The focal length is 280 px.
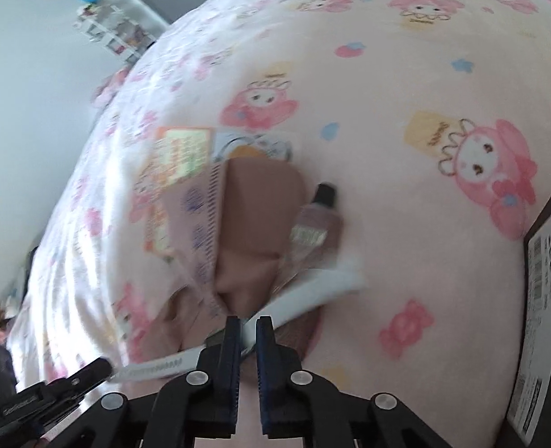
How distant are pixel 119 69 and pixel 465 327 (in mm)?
2319

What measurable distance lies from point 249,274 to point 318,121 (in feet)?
0.442

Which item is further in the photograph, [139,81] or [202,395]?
[139,81]

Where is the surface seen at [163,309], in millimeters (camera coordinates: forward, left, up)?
(215, 96, -73)

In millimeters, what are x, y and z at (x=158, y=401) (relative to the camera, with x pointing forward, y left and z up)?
(60, 32, -50)

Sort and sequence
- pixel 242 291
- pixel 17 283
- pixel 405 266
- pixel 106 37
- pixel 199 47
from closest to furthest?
1. pixel 405 266
2. pixel 242 291
3. pixel 199 47
4. pixel 17 283
5. pixel 106 37

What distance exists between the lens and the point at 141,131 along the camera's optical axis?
396 millimetres

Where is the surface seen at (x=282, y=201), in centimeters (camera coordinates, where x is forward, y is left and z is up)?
(18.5, -0.5, 1.5)

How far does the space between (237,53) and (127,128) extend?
261 millimetres

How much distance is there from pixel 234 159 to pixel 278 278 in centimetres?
8.7

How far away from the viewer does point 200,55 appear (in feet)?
1.429

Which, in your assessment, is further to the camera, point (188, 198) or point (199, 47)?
point (199, 47)

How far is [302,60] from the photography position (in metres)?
0.260

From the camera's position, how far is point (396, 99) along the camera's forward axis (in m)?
0.185

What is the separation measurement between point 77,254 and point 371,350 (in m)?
0.400

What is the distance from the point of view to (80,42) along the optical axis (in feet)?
4.549

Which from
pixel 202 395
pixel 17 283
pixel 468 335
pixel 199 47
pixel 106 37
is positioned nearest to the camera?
pixel 202 395

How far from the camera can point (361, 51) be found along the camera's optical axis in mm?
225

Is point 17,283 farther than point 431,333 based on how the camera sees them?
Yes

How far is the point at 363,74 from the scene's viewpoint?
0.696 ft

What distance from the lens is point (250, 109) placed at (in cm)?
26.8

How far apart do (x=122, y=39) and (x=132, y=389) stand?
94.06 inches

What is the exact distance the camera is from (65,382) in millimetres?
143
